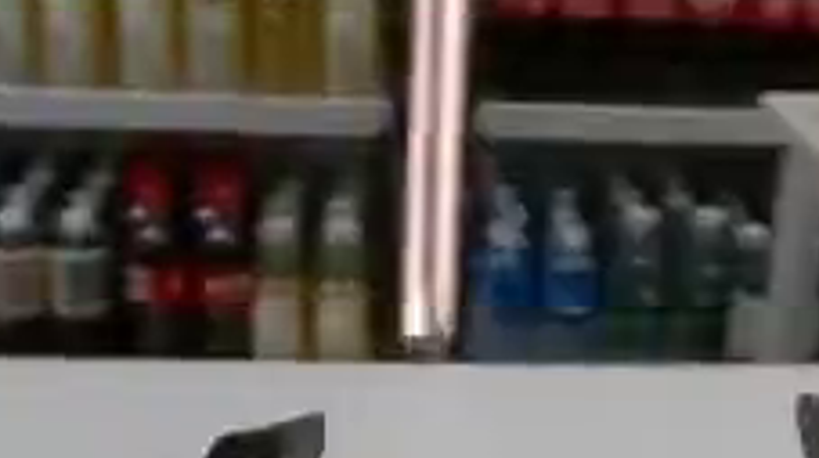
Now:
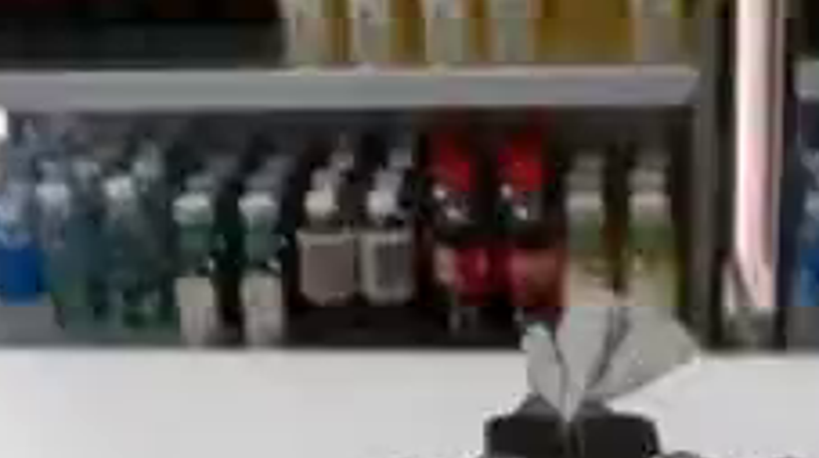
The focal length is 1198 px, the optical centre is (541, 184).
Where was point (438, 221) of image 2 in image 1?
[134, 240]
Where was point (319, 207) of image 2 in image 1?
[11, 223]
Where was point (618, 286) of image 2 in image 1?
[309, 306]
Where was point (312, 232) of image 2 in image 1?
[3, 248]
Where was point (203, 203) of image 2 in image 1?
out of view
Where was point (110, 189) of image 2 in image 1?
out of view
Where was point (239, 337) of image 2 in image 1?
out of view
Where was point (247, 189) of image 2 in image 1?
out of view
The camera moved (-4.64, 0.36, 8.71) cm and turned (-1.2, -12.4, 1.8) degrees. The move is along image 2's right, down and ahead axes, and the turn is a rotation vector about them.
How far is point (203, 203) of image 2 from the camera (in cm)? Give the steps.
In image 1: out of view, so can't triangulate
Depth by eye ≈ 132.2 cm
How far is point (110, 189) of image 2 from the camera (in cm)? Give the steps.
In image 1: out of view, so can't triangulate
Depth by eye ≈ 131.5 cm
